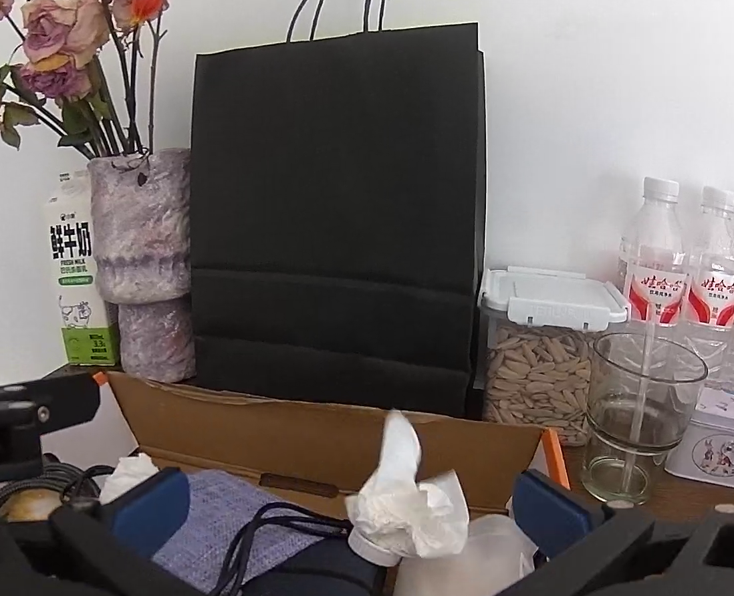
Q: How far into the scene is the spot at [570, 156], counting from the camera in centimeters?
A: 42.2
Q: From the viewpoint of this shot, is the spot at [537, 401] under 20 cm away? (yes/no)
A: no
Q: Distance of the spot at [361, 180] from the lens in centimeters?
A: 37.1
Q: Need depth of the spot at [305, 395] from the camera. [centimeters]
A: 43.1
